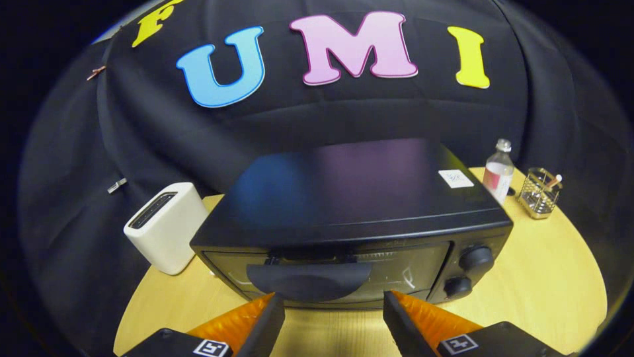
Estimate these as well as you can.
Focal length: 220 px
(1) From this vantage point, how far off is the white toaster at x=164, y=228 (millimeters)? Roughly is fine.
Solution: 362 mm
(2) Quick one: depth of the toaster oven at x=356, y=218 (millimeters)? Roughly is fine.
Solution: 171 mm
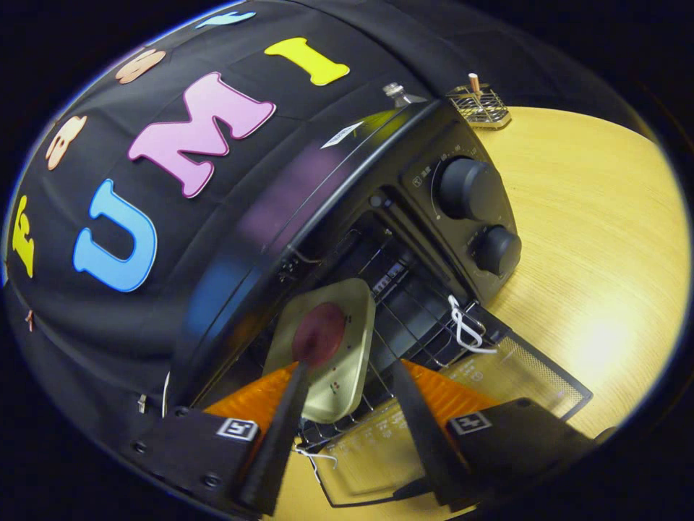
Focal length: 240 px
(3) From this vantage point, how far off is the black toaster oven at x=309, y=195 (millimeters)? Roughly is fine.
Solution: 102 mm
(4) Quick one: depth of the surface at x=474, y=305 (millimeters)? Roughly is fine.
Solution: 172 mm
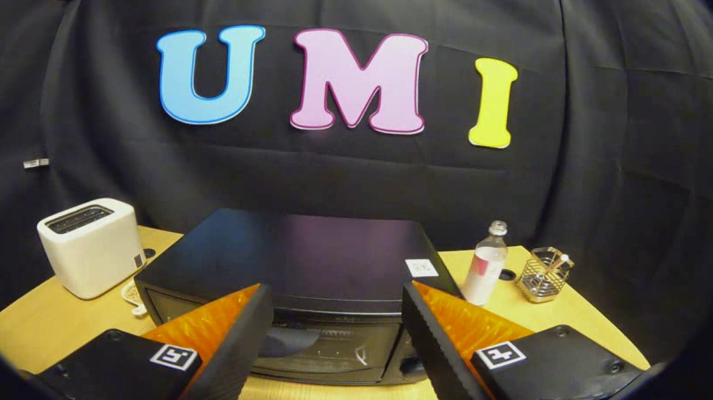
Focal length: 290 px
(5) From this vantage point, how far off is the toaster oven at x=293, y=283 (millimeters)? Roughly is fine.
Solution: 262 mm
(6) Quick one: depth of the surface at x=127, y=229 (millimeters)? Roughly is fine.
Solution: 418 mm
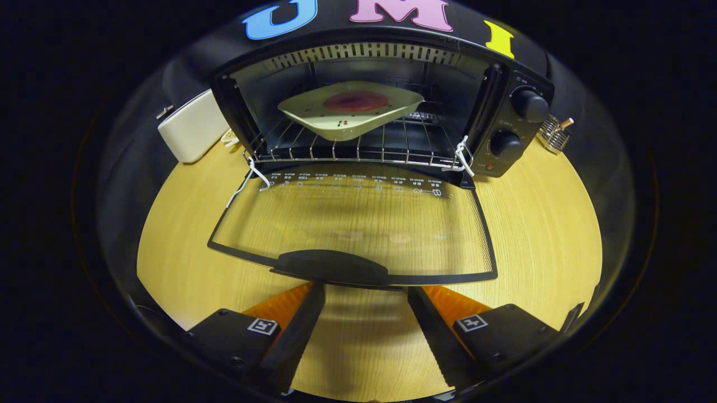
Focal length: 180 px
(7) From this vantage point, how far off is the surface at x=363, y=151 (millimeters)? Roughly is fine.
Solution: 182 mm
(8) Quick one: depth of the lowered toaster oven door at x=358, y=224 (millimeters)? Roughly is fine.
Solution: 186 mm
